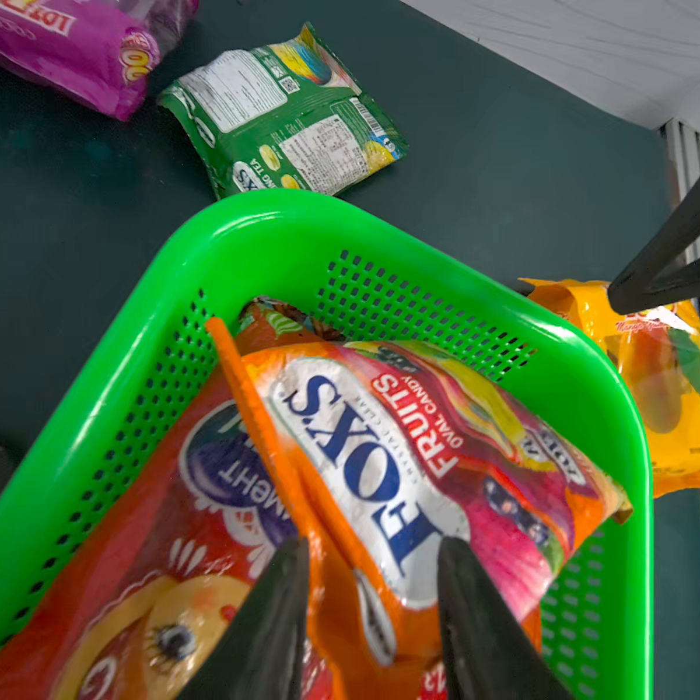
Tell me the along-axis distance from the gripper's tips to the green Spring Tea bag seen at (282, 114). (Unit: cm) About 26.1 centimetres.
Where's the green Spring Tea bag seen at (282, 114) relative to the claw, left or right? The answer is left.
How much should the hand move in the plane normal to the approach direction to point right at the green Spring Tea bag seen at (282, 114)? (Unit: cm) It's 6.7 centimetres to the left and 9.6 centimetres up.
